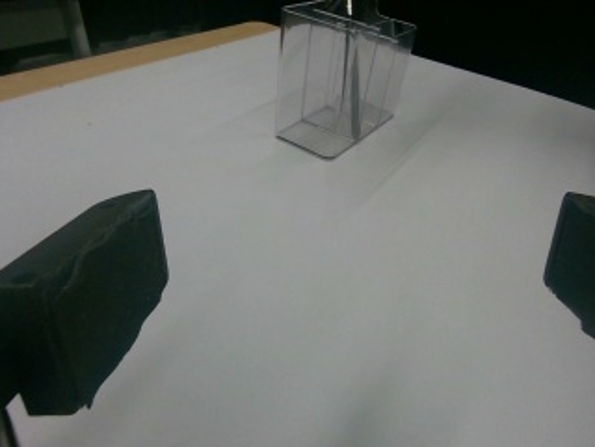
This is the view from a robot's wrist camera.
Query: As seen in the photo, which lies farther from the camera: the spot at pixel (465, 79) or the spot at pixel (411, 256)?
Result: The spot at pixel (465, 79) is the more distant one.
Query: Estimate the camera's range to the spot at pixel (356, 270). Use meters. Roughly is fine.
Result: The camera is 0.24 m from the spot at pixel (356, 270).
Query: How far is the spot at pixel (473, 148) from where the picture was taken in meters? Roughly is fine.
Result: 0.37 m, roughly.
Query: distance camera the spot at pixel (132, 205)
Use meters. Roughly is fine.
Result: Close to 0.08 m.
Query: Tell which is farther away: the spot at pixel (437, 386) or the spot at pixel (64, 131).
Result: Looks like the spot at pixel (64, 131).
